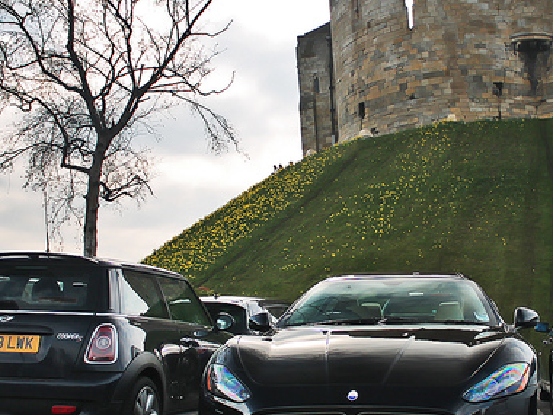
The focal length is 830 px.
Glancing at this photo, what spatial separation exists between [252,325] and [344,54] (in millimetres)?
47781

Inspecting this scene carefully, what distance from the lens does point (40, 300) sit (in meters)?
6.22

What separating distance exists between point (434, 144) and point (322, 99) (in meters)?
21.3

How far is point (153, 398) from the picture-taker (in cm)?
643

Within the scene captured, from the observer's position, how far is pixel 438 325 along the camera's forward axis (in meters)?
5.83

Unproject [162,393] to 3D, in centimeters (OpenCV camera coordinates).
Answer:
(-91, 148, 660)

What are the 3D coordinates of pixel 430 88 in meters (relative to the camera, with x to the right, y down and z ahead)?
(8.79, -6.83, 47.79)

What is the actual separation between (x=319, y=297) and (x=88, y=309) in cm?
177

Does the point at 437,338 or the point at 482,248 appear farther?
the point at 482,248

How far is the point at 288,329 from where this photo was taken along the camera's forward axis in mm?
5982

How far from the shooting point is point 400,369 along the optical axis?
4842 millimetres

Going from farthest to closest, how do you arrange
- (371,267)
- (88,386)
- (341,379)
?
1. (371,267)
2. (88,386)
3. (341,379)

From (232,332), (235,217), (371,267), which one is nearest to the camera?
(232,332)

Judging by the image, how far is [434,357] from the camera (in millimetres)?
4987

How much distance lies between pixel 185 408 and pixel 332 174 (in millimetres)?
36859

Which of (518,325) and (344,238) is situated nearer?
(518,325)

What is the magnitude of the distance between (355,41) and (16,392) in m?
47.3

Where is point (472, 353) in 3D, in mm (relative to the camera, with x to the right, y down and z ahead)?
(1189, 885, 5062)

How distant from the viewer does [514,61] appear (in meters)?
48.4

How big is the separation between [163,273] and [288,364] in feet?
9.25

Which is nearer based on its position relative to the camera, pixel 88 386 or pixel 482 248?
pixel 88 386

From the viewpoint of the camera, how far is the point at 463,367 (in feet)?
16.0

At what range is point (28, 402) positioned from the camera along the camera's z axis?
18.8 ft
